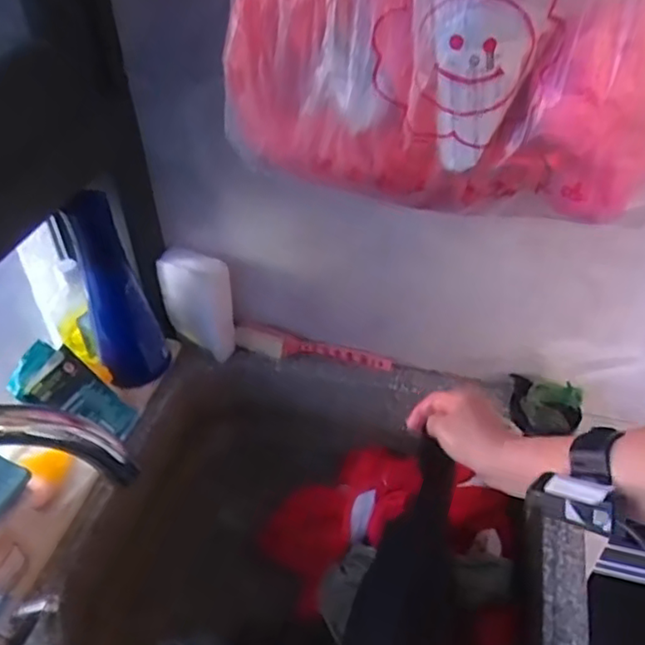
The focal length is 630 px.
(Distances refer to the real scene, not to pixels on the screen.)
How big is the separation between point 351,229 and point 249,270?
0.170 meters

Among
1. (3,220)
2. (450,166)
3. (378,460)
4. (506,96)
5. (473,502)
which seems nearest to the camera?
(506,96)

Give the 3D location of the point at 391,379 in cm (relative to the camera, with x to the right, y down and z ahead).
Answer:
(9.0, 7.4, 81.6)

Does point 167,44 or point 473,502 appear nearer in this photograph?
point 167,44

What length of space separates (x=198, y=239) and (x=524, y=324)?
421 millimetres

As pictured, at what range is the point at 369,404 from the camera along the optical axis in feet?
2.806

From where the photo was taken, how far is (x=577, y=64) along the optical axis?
1.256ft

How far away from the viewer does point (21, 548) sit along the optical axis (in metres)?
0.612

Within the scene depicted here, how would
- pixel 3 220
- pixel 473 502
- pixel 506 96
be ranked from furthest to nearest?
pixel 473 502 → pixel 3 220 → pixel 506 96

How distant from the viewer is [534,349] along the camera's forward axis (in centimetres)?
77.6

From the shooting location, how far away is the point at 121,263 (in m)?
0.748

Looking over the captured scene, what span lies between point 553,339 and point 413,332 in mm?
174

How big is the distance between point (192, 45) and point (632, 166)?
0.412 meters

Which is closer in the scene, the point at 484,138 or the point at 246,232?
the point at 484,138

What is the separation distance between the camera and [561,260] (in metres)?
0.676

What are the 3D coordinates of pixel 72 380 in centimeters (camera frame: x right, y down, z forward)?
(-28.2, 6.5, 71.0)

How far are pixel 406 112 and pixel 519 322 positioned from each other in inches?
15.92

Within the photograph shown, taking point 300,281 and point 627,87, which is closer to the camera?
point 627,87

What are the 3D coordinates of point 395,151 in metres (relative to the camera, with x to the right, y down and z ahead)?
(0.051, -0.121, 0.442)

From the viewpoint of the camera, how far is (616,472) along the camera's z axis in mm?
493

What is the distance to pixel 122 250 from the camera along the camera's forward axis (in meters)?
0.750

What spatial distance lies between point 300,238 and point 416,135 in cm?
35.3

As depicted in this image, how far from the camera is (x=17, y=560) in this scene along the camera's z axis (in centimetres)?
60.6
